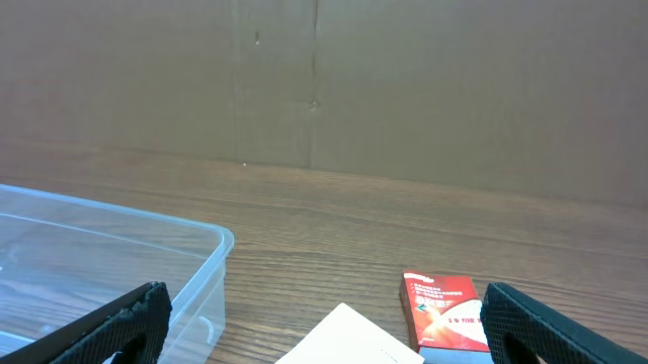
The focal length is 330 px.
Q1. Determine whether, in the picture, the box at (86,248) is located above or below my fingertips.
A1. above

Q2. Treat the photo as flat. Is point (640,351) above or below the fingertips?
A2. below

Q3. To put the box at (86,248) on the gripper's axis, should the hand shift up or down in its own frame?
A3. down

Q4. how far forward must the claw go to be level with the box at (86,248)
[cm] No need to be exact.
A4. 20 cm

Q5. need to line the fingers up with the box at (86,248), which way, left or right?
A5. left

